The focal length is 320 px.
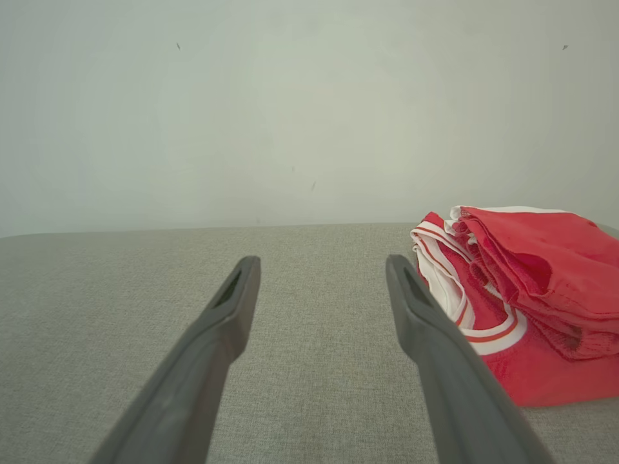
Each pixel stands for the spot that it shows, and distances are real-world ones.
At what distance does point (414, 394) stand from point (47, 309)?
358mm

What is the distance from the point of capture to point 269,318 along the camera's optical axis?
28.1cm

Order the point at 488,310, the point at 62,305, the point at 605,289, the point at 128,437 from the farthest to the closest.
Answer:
the point at 62,305, the point at 488,310, the point at 605,289, the point at 128,437

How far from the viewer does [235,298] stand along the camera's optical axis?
0.294ft

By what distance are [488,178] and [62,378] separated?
586 millimetres

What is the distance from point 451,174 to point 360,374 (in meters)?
0.399

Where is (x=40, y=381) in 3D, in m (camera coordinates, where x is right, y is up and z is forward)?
(-0.212, -0.118, 0.255)

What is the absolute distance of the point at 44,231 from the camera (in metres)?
0.712

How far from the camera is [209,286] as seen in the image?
12.94 inches

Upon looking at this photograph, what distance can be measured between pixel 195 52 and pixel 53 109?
0.291 metres

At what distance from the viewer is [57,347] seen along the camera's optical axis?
0.283 meters

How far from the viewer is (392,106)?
47.1 cm

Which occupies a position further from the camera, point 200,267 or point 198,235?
point 198,235

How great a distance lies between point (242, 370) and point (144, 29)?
19.77 inches

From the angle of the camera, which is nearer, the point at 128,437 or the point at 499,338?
the point at 128,437

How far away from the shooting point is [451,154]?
0.493 metres

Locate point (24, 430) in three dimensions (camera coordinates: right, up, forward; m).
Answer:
(-0.199, -0.139, 0.223)

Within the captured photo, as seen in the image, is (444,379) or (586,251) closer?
(444,379)

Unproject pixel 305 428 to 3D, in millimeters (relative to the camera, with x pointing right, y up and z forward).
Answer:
(-2, -124, 199)

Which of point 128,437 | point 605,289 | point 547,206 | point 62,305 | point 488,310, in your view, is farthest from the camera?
point 547,206

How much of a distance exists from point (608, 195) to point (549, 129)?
0.557 feet

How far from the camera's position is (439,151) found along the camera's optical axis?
1.618 feet

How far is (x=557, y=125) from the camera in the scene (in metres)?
0.445
